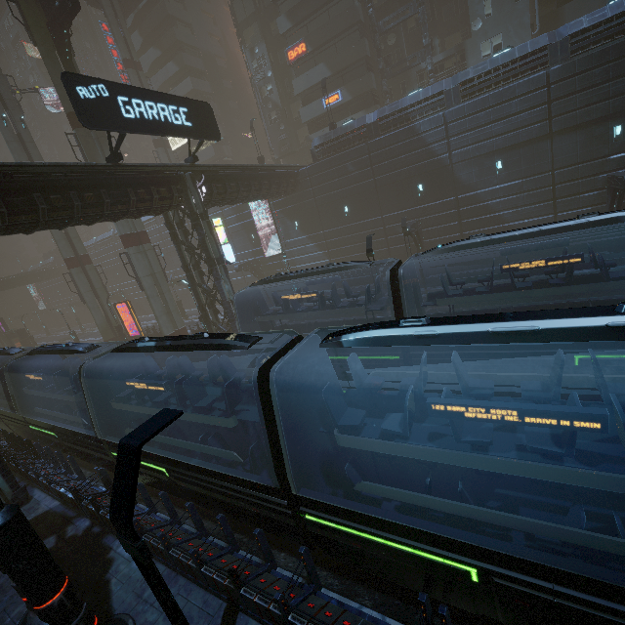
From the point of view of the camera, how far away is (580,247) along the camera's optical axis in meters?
21.8

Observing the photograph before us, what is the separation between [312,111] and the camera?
36125 millimetres

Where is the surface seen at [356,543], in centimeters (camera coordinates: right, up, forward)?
(87, -454, 614)

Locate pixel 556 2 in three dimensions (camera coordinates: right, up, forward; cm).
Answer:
(2184, 2780, 2802)

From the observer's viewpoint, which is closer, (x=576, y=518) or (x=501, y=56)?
(x=576, y=518)

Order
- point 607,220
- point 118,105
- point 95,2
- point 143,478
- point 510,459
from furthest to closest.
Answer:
point 95,2, point 118,105, point 143,478, point 607,220, point 510,459

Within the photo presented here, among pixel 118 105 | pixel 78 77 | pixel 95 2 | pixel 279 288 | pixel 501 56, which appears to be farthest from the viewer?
pixel 95 2

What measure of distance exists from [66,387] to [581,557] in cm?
1621

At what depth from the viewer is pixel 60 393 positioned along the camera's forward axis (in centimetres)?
1341

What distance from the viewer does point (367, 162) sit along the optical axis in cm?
2622

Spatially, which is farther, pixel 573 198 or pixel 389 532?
pixel 573 198

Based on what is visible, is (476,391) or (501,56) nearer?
(476,391)

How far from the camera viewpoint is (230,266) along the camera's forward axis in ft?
125

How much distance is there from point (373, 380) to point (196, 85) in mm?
54522

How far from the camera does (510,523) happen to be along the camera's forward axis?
4512mm

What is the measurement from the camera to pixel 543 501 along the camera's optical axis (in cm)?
569

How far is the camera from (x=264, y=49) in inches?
1478

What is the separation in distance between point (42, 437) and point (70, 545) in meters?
8.44

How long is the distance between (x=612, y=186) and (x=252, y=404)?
2448cm

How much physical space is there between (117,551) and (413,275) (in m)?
13.0

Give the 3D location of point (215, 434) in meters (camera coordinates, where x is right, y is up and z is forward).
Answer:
(-2.74, -3.43, 8.81)

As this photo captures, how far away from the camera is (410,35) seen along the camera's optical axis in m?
32.8

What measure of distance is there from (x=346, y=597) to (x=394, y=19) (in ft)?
147
